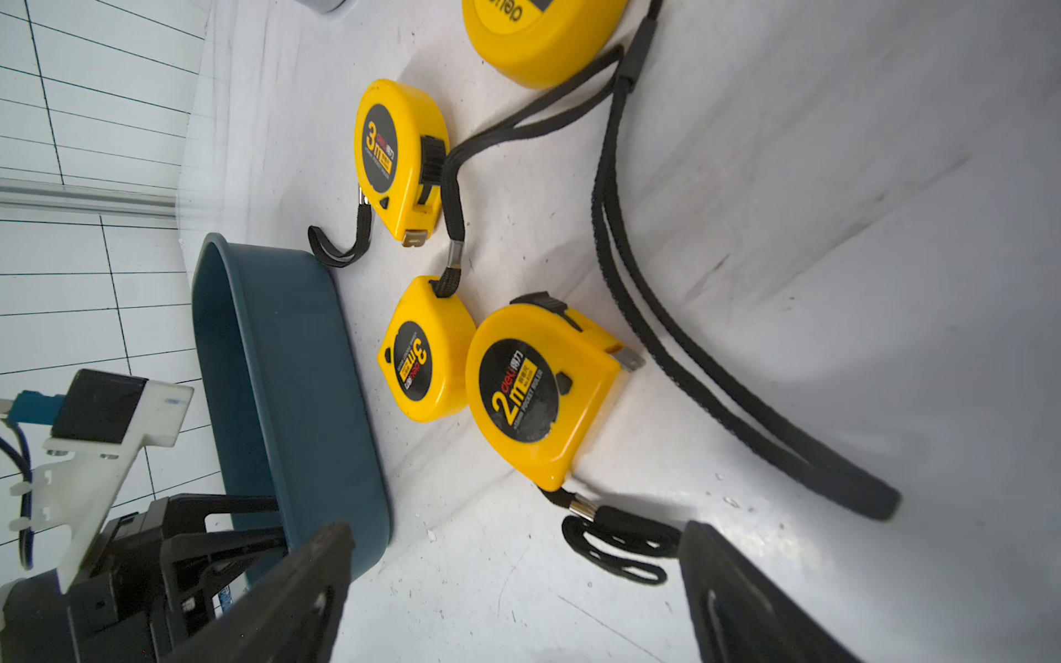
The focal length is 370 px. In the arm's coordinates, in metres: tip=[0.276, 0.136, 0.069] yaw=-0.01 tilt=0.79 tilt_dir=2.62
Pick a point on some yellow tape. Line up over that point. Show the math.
Yellow tape: pixel (539, 390)
Going straight down, the gripper lands at: (619, 465)
Offset right in the picture ≈ -0.017 m
Offset up in the picture ≈ 0.029 m
Picture right, in the arm's axes = (cos(yaw), sin(yaw)) = (cos(-0.01), sin(-0.01)) = (1.000, -0.010)
Picture up, in the arm's axes = (-sin(yaw), cos(yaw)) = (0.010, 1.000)
Move = offset right * picture right + offset up * picture up = -0.017 * (1.000, -0.010) + 0.029 * (0.010, 1.000) = (-0.017, 0.029) m
Goal = tip + move = (0.276, 0.136) + (-0.017, 0.029) = (0.259, 0.165) m
Length of the move = sqrt((-0.017)^2 + 0.029^2) = 0.034 m
Lined up before moving (within 0.02 m)? 0.034 >= 0.02, so no
